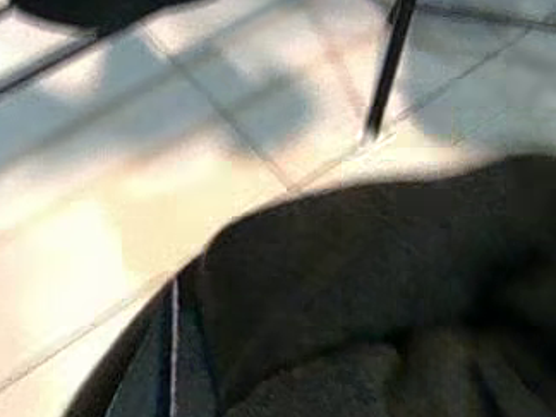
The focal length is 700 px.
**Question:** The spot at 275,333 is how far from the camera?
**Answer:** 0.085 m.

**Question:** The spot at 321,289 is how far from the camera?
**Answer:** 0.087 m.

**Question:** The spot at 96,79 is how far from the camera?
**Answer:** 0.930 m.

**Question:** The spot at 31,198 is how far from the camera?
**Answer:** 0.832 m.

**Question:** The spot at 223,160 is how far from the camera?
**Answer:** 0.889 m.

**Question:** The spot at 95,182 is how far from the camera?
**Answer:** 0.853 m.

